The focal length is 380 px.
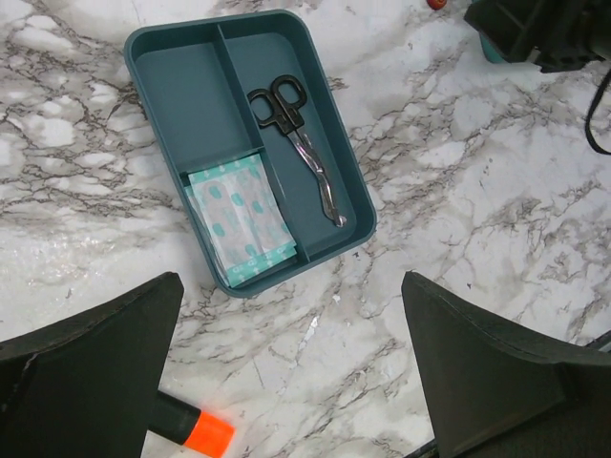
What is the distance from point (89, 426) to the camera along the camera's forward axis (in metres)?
0.087

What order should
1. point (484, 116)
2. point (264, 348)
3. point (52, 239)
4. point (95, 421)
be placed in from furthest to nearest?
point (484, 116) → point (264, 348) → point (52, 239) → point (95, 421)

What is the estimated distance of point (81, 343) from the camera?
84mm

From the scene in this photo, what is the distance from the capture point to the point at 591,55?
26.8 centimetres

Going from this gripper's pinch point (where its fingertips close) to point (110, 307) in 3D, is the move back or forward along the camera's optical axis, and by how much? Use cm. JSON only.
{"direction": "back", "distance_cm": 4.4}

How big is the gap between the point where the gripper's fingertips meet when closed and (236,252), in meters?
0.169

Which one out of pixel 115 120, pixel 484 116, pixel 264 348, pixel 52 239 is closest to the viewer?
pixel 52 239

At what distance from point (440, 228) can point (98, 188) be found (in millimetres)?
333

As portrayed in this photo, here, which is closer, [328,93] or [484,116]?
[328,93]

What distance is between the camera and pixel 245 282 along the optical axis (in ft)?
1.043

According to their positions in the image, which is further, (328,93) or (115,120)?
(328,93)

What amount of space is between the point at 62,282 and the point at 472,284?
399mm

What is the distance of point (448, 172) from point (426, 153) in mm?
36

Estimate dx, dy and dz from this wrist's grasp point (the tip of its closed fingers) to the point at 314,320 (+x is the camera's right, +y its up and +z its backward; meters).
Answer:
(0.012, -0.060, -0.194)

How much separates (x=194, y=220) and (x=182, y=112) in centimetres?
9.5

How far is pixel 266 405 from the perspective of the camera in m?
0.319

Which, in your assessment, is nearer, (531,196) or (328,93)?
(328,93)

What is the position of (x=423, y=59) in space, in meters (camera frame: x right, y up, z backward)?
(0.130, 0.197, -0.421)

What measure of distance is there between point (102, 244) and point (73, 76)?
127 mm

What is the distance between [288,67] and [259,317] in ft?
0.757

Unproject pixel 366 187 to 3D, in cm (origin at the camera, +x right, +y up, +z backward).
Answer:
(5.2, 4.2, -34.3)

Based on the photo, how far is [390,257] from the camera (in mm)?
383

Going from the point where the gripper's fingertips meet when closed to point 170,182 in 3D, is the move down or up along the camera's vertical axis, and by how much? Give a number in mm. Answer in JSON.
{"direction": "up", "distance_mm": 60}

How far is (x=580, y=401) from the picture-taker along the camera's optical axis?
5.4 centimetres

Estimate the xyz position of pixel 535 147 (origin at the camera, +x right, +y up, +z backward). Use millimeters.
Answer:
(301, 115, -493)

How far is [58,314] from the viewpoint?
0.860ft

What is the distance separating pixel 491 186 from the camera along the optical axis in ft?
1.483
